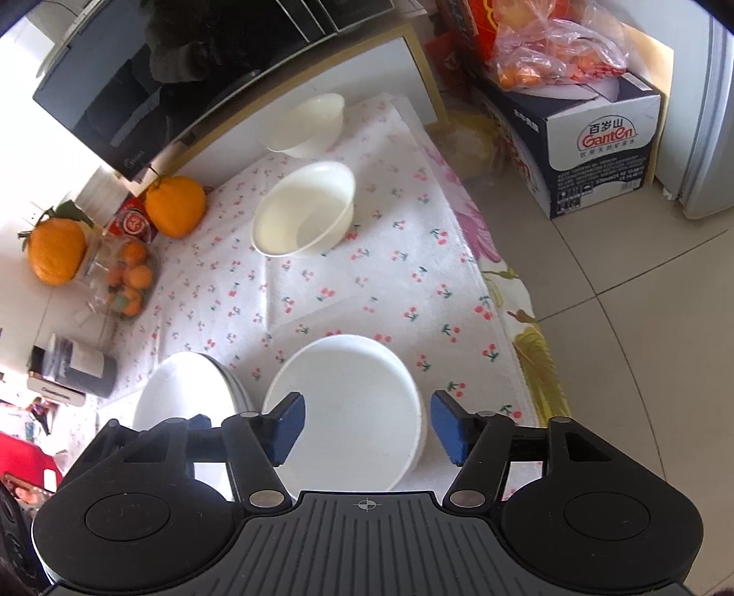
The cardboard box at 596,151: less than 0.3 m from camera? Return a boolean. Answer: false
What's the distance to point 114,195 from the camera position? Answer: Its depth is about 0.407 m.
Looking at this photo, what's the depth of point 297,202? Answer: That's 0.347 m.
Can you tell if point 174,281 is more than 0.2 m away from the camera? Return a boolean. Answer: true
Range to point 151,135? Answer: Somewhere near 0.356 m.
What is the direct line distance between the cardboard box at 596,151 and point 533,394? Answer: approx 0.470 m
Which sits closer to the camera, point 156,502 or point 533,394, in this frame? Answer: Pretty sure it's point 156,502.
